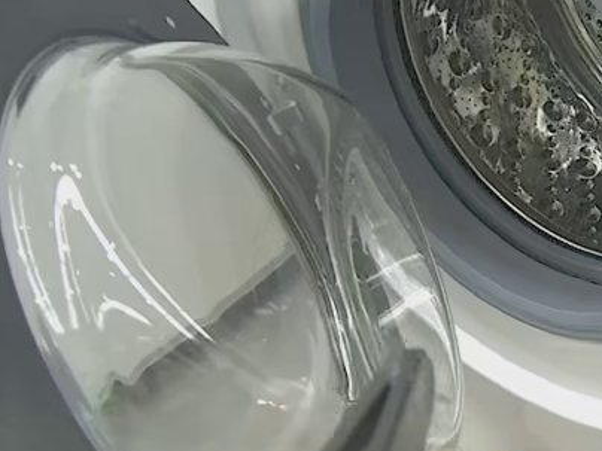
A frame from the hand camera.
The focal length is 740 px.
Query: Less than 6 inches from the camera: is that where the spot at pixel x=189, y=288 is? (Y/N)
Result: N
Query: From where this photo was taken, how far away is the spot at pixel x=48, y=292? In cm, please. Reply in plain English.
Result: The distance from the camera to the spot at pixel x=48, y=292 is 31.5 centimetres.
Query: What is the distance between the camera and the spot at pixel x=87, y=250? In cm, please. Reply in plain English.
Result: In camera coordinates, the spot at pixel x=87, y=250 has a depth of 33.1 centimetres.
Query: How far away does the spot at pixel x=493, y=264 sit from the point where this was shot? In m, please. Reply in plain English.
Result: Measured from the camera, the spot at pixel x=493, y=264 is 0.582 metres away.
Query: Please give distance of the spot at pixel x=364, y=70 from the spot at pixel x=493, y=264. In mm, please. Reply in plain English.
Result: The vector from the spot at pixel x=364, y=70 to the spot at pixel x=493, y=264 has a length of 173 millimetres.
